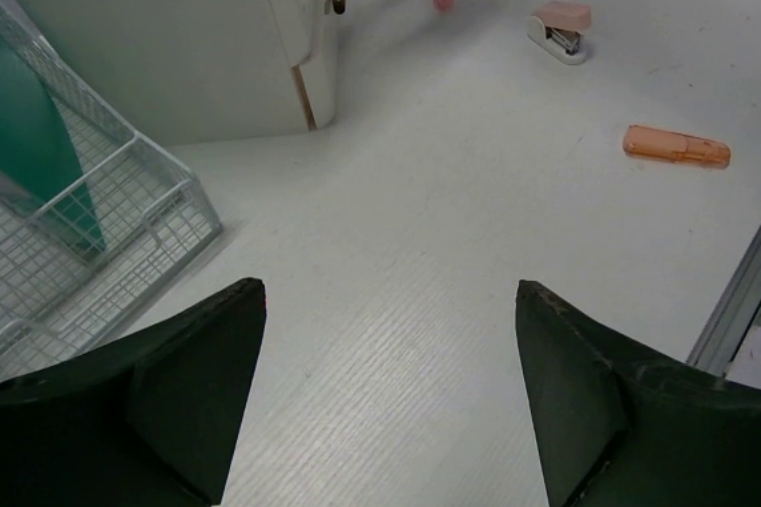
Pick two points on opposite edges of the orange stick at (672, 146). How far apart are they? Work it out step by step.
Real size ~ 8.6 cm
Edge pixels: (625, 138), (729, 157)
Size in pixels = sqrt((729 - 625)**2 + (157 - 138)**2) = 106 px
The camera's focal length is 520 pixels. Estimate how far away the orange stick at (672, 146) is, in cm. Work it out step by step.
Distance from the camera = focal length * real size / size in pixels = 520 * 8.6 / 106 = 42.2 cm
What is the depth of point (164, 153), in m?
0.374
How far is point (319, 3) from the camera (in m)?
0.426
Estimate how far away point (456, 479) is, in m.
0.328
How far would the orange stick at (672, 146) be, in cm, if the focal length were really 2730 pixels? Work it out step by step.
Distance from the camera = focal length * real size / size in pixels = 2730 * 8.6 / 106 = 221.5 cm
